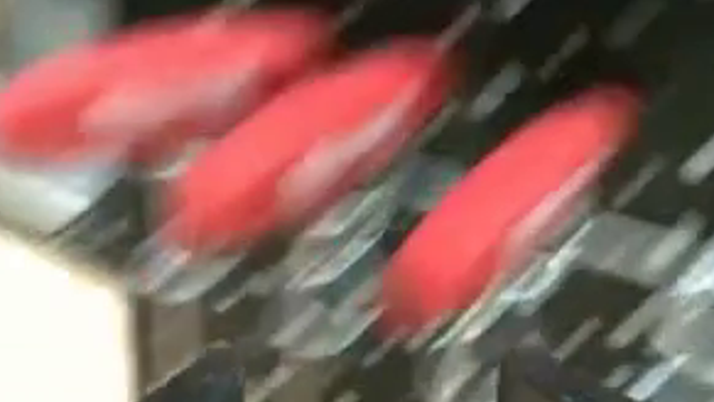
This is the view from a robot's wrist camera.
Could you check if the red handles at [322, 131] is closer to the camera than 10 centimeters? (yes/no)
No
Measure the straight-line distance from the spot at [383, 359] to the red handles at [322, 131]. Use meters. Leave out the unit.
0.103
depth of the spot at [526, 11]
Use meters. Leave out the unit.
0.185
